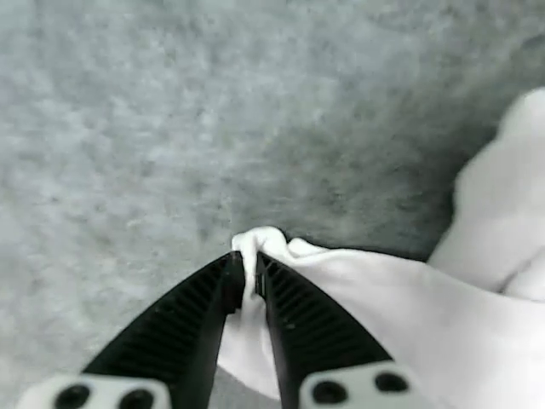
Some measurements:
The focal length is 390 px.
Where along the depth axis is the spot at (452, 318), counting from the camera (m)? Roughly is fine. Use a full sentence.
The spot at (452, 318) lies at roughly 0.13 meters from the camera.

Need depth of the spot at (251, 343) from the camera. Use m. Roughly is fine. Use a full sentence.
The image puts the spot at (251, 343) at a depth of 0.14 meters.

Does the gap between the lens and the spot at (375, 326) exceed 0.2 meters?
No

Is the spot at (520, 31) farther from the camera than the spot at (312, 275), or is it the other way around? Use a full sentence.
Of the spot at (520, 31) and the spot at (312, 275), the one sitting further away is the spot at (312, 275).

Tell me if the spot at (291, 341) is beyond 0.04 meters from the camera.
Yes

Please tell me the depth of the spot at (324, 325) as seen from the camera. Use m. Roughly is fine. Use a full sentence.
In camera coordinates, the spot at (324, 325) has a depth of 0.09 meters.

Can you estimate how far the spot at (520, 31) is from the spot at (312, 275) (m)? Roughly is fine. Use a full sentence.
The estimated distance from the spot at (520, 31) to the spot at (312, 275) is 0.09 meters.

